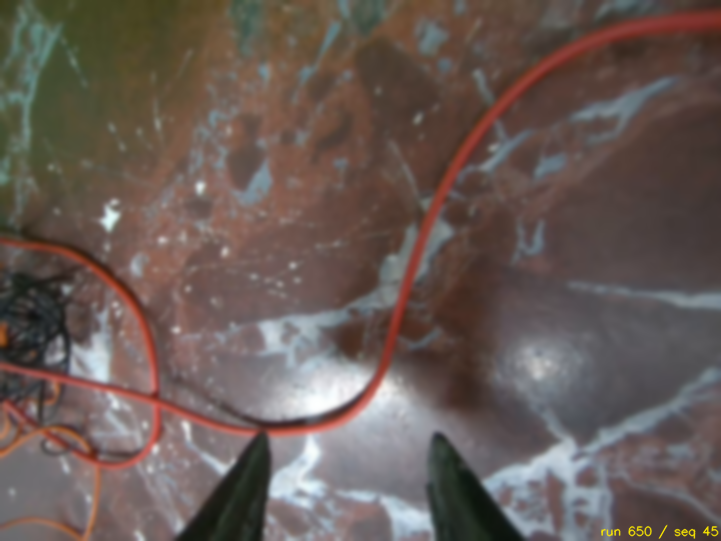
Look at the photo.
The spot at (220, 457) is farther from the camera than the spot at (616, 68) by 62 millimetres.
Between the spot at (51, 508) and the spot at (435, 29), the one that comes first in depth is the spot at (435, 29).
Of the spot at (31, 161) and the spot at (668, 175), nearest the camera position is the spot at (668, 175).
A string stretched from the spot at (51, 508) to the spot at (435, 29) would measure 329 millimetres.
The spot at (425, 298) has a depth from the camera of 104 millimetres.
